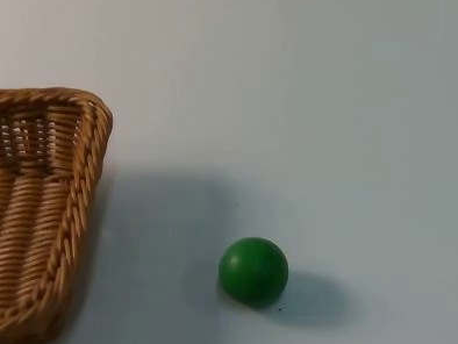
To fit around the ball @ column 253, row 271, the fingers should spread 1.7 inches.
